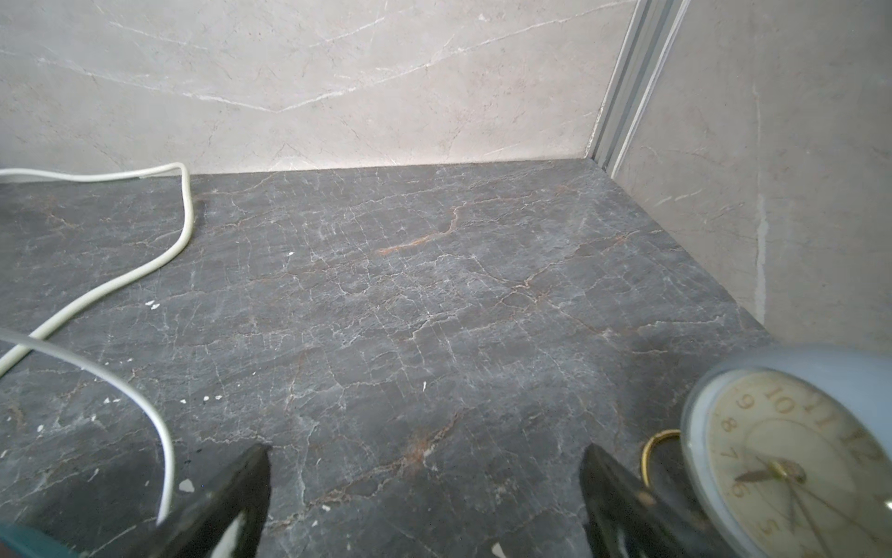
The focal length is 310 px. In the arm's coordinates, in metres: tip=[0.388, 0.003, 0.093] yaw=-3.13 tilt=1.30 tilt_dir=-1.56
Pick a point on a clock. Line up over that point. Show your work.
Clock: pixel (788, 413)
Where the gripper would land: (429, 530)
Offset right in the image ≈ 0.138 m
Offset up in the image ≈ 0.022 m
Image right, in the arm's axes = (cos(yaw), sin(yaw)) = (cos(-3.13), sin(-3.13)) = (-1.000, -0.012)
Image up, in the arm's axes = (-sin(yaw), cos(yaw)) = (0.012, -1.000)
Move = offset right × image right + offset up × image up = 0.138 × (-1.000, -0.012) + 0.022 × (0.012, -1.000) = (-0.138, -0.024) m
Goal = tip + move = (0.388, 0.003) + (-0.138, -0.024) = (0.250, -0.021) m
Distance to move = √((-0.138)² + (-0.024)²) = 0.140 m
Lined up before the move (within 0.02 m)? 0.140 ≥ 0.02, so no
